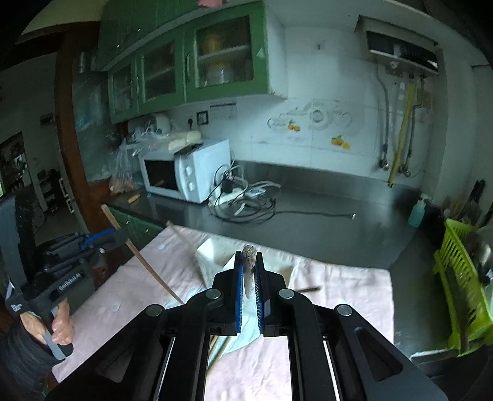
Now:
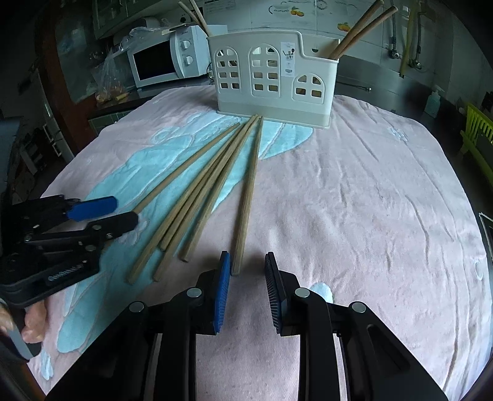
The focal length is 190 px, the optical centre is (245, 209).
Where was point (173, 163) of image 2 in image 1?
hidden
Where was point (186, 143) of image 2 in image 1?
hidden
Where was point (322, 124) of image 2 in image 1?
hidden
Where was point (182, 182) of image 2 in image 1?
hidden
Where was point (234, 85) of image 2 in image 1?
hidden
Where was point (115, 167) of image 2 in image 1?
hidden
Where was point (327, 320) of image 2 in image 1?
on the gripper
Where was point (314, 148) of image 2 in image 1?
[260, 346]
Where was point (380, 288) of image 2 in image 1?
out of view
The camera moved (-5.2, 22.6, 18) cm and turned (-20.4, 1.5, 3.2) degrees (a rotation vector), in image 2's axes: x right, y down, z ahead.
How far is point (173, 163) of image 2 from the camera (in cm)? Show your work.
Same point in image 1: hidden, so can't triangulate
Depth by eye ≈ 21.5 cm
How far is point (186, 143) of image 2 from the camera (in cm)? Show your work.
Same point in image 1: hidden, so can't triangulate
Depth by eye ≈ 24.2 cm
